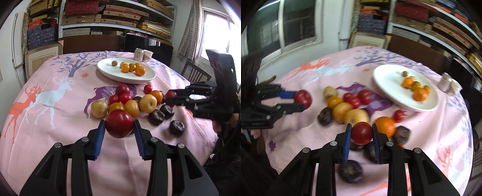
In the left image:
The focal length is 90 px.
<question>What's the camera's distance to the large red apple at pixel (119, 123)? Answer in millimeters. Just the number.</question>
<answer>106</answer>
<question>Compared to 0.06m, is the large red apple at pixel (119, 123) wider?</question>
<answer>no</answer>
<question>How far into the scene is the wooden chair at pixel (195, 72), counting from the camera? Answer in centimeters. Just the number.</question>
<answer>73.6</answer>
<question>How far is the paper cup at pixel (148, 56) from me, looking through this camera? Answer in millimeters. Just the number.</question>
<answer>579</answer>
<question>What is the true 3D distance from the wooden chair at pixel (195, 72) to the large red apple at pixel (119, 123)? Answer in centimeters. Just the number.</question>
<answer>111.0</answer>
